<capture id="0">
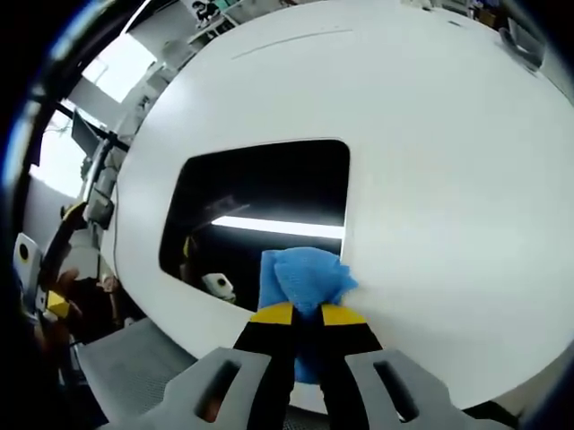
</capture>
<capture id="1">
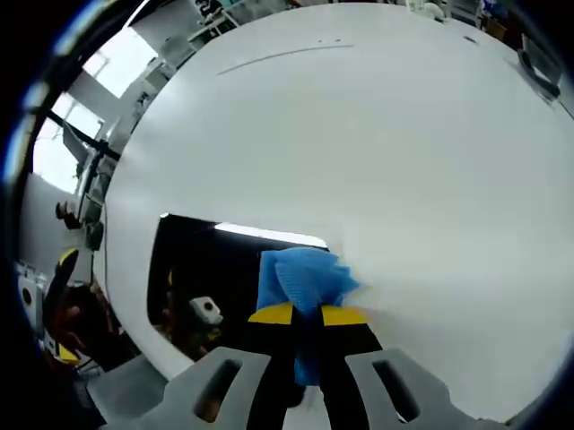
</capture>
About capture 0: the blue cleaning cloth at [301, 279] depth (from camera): 10.3 centimeters
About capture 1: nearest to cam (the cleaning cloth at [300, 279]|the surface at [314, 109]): The cleaning cloth at [300, 279]
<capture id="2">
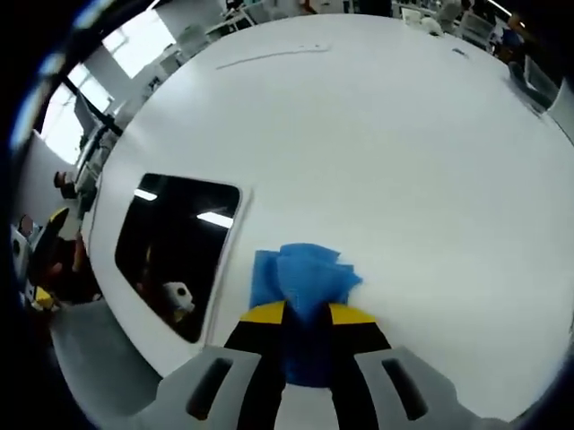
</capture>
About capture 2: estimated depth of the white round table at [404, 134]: 15.6 centimeters
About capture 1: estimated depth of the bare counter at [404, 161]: 14.0 centimeters
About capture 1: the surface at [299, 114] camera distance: 18.9 centimeters
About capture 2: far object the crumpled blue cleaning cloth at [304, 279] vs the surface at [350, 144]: The surface at [350, 144]
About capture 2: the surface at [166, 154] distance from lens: 23.8 centimeters
